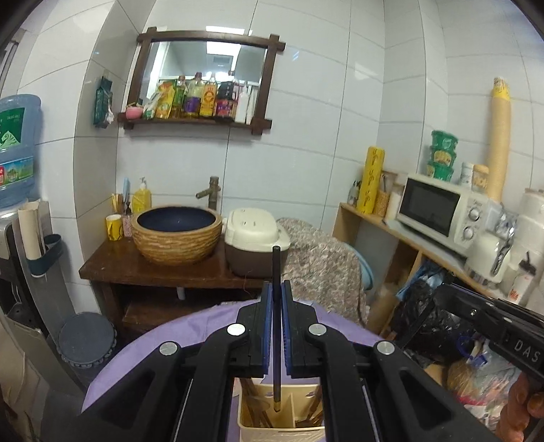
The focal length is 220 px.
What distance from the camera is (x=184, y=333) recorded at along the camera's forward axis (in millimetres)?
445

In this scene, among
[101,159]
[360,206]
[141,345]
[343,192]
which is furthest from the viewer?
[343,192]

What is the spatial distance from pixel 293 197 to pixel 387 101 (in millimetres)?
872

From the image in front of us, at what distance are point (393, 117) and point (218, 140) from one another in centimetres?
100.4

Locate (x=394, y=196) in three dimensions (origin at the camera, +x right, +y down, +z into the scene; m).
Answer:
(0.618, -0.129, 0.984)

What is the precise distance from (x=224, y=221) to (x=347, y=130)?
86.9cm

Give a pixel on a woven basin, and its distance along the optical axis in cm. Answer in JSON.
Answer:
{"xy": [176, 235], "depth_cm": 67.6}

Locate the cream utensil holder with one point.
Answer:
(282, 436)

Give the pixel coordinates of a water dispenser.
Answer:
(12, 163)

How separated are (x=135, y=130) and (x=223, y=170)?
51.8cm

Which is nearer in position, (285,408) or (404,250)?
(285,408)

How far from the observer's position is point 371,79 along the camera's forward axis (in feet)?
3.51

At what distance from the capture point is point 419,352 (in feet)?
1.88

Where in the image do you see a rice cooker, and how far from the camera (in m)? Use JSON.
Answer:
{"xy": [257, 242], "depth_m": 0.688}

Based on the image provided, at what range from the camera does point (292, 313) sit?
0.09 m

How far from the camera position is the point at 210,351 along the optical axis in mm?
65

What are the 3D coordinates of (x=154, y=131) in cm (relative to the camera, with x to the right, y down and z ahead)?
(-58.0, -44.6, 90.3)

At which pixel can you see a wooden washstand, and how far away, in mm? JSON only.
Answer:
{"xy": [151, 270], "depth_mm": 690}

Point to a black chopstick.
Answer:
[276,327]

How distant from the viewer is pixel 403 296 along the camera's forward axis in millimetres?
720

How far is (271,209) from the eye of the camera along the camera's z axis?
1.20 m

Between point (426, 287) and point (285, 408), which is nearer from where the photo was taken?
point (285, 408)

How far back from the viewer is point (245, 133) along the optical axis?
3.381 ft
